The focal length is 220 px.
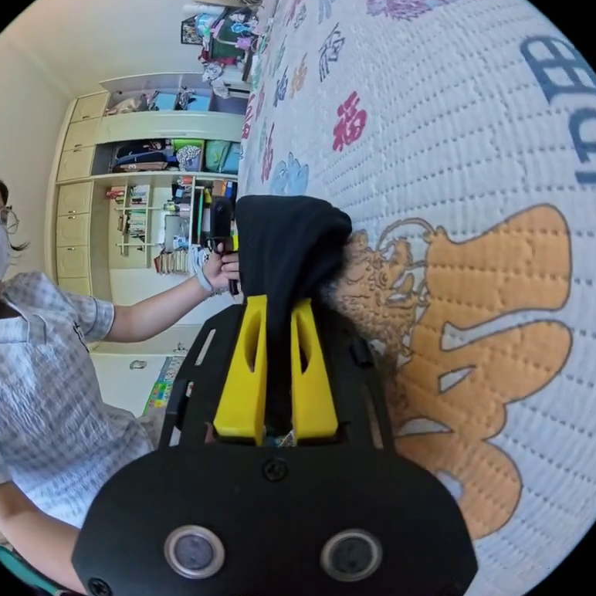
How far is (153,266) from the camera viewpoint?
8.654 ft

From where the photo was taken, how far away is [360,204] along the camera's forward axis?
0.13m

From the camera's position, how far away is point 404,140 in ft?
0.29

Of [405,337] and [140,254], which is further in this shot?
[140,254]

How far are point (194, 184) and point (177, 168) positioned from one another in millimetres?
338

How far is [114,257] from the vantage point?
2428 millimetres

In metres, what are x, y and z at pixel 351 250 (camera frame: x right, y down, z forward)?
(0.036, -0.032, 0.142)

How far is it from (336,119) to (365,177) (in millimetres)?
75

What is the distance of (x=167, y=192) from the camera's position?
8.256ft

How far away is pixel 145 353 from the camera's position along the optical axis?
213.7 cm

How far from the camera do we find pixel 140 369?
1793 millimetres

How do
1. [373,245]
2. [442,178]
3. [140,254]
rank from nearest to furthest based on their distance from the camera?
1. [442,178]
2. [373,245]
3. [140,254]

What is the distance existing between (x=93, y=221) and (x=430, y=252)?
337.2cm

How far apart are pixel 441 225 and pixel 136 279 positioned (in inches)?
136.75

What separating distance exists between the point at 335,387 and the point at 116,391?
213.4 cm

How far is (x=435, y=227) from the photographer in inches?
3.23

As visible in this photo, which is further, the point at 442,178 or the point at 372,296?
the point at 372,296

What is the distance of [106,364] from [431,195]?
275.2 centimetres

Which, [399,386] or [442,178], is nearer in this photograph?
[442,178]

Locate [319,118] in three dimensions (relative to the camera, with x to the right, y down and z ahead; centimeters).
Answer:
(2.5, -17.6, 17.2)

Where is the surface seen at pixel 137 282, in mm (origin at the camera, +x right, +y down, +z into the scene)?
(-2307, -243, 2601)

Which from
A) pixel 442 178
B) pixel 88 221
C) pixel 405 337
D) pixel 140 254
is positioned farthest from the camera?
pixel 140 254

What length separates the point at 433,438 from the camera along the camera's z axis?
7.5 cm
